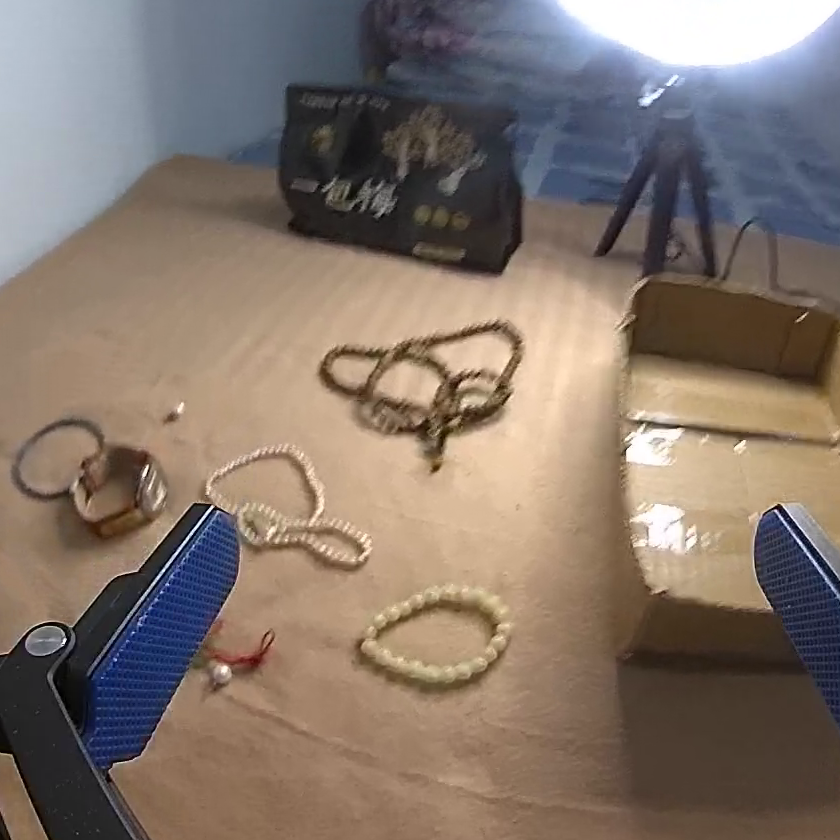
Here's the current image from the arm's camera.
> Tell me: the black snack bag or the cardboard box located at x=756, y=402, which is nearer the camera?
The cardboard box
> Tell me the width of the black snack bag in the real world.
Approx. 0.140 m
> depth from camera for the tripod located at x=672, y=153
Approx. 0.468 m
